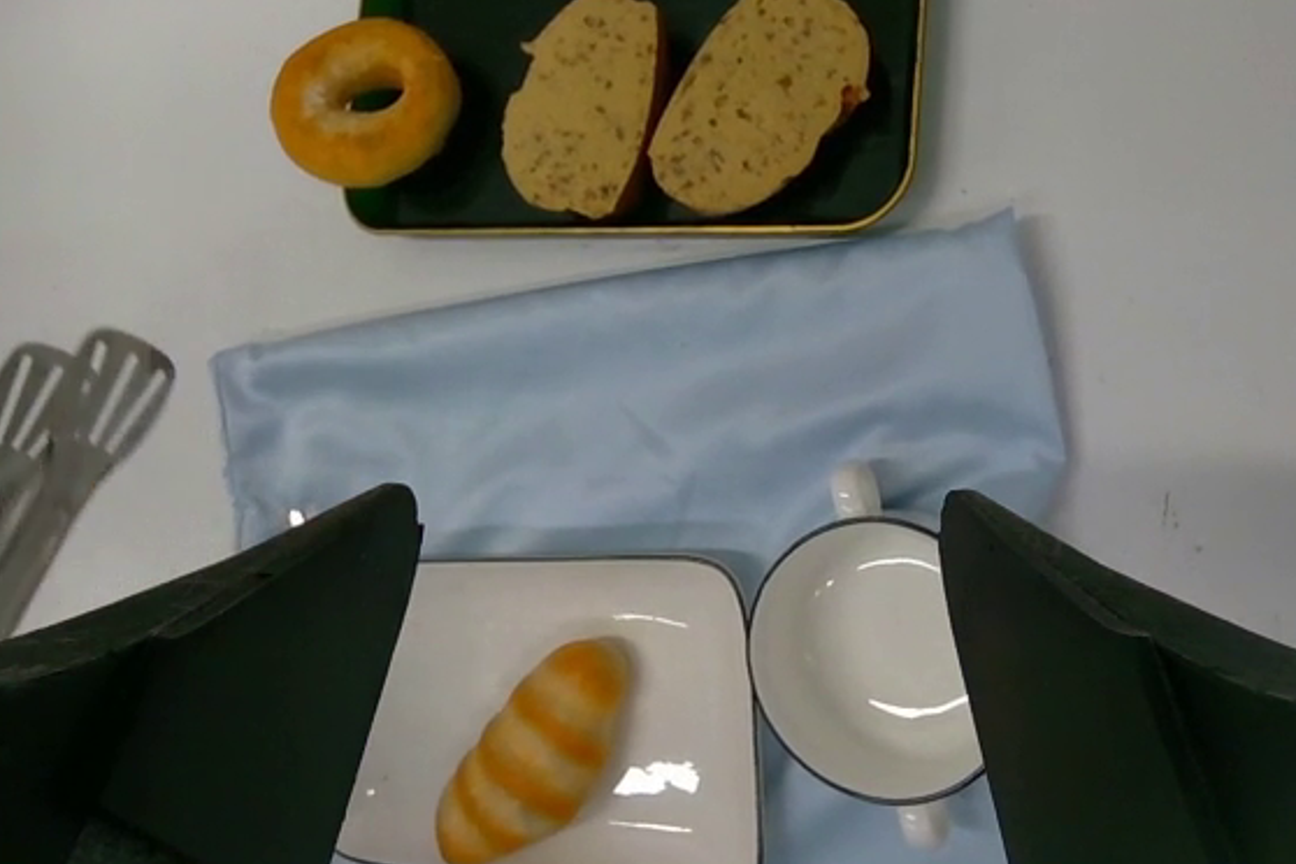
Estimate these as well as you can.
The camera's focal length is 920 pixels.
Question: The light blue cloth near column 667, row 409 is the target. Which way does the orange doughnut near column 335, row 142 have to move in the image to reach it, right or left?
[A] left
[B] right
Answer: B

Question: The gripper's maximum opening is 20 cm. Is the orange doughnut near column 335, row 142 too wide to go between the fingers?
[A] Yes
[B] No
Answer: B

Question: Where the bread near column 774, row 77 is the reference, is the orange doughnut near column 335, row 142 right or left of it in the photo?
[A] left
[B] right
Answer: A

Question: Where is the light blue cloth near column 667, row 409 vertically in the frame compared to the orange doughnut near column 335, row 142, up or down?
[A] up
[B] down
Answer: B

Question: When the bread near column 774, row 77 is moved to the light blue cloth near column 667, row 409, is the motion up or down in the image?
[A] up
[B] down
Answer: B

